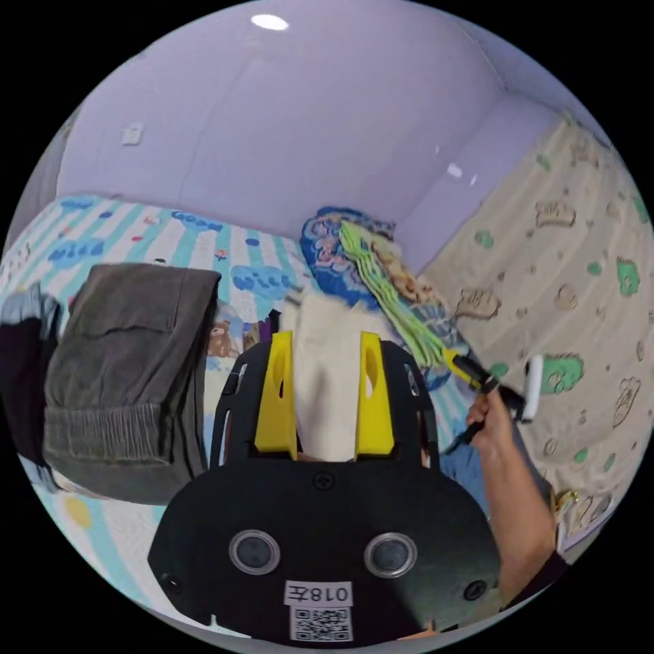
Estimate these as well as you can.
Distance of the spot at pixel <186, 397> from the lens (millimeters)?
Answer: Somewhere near 195 millimeters.
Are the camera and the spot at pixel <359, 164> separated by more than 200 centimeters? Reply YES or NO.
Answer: NO.
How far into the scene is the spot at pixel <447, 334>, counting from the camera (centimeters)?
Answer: Estimated at 77.0 centimeters.
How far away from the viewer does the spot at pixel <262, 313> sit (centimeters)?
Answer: About 53.2 centimeters.
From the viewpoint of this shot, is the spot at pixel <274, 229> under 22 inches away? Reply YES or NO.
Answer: NO.
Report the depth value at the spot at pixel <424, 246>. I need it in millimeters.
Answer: It's 1088 millimeters away.
